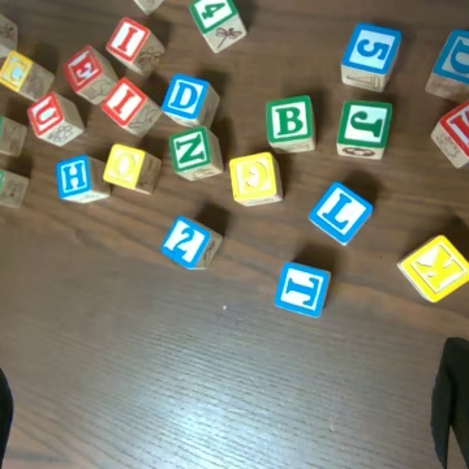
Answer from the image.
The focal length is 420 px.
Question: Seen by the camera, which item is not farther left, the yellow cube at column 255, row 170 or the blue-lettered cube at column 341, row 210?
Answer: The blue-lettered cube.

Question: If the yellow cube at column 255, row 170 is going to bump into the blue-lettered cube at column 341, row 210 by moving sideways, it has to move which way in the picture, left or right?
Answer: Right.

